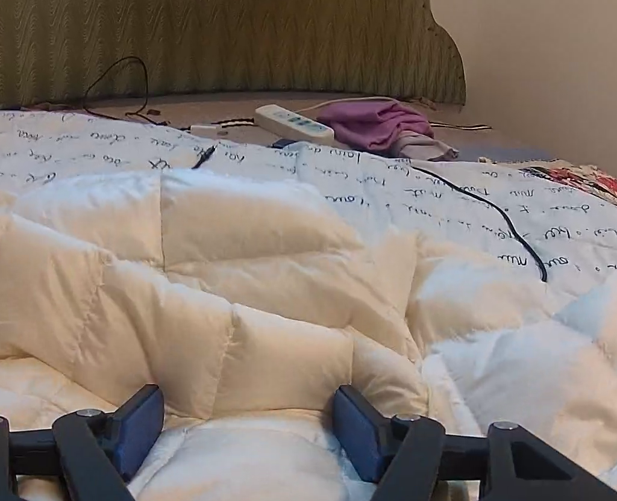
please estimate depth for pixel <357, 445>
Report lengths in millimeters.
About 110 mm.
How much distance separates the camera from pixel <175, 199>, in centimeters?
About 19 cm.
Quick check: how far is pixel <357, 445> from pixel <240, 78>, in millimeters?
About 1195 mm.
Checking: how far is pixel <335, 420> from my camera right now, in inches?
About 5 in.
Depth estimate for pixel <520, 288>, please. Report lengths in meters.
About 0.20 m.
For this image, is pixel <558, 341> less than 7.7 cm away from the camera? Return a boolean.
False
